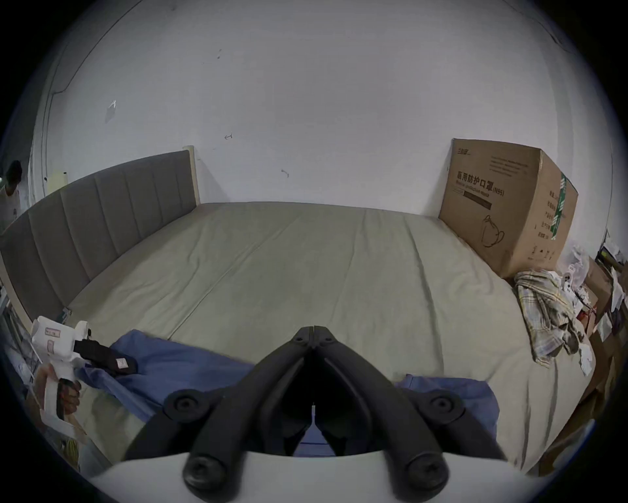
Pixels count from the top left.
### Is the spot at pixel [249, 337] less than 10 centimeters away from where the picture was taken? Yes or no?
no

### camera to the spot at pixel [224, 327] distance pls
29.8 centimeters

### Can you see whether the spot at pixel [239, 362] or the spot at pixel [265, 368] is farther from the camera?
the spot at pixel [239, 362]

